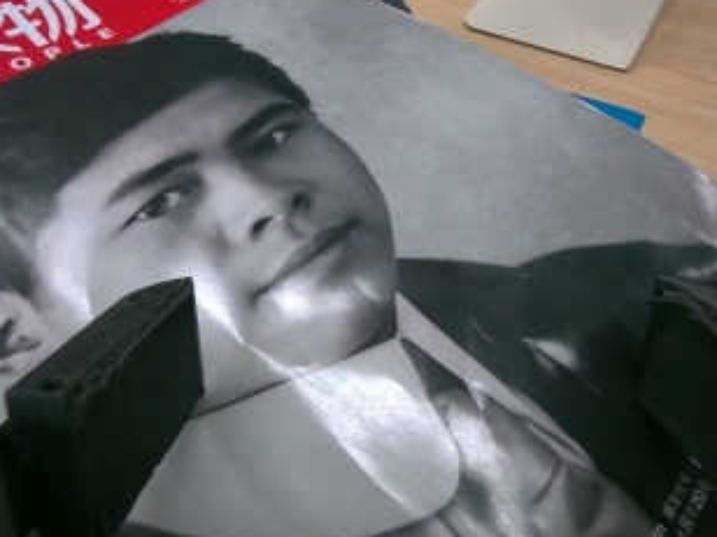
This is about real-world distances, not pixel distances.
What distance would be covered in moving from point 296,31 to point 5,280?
0.11 meters

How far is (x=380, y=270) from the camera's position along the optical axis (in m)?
0.10

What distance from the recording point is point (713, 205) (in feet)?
0.33

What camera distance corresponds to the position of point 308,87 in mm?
149

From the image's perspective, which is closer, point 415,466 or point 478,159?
point 415,466

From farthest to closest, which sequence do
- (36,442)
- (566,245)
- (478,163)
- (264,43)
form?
(264,43)
(478,163)
(566,245)
(36,442)

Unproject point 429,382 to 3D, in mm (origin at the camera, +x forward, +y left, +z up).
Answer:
(87, -12, -20)

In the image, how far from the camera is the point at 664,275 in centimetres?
9.4

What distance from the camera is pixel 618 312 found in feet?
0.30

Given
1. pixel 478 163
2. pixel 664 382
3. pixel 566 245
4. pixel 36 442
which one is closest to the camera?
pixel 36 442

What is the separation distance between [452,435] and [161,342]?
48mm

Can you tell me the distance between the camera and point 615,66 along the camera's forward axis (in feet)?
0.71

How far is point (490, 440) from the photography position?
0.266ft

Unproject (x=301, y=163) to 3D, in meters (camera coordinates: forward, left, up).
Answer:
(0.130, 0.014, 0.027)

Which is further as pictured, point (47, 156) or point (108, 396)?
point (47, 156)

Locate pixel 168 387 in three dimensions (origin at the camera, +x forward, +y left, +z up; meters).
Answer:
(0.076, 0.028, -0.018)

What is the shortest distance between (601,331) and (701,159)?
139 millimetres

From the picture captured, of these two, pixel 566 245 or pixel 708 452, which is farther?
pixel 566 245

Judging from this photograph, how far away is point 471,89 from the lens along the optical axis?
0.462ft

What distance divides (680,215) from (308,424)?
8.5 cm

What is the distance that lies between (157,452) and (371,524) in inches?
1.33

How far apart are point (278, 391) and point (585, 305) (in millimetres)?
58

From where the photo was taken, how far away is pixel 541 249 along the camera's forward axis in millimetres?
98
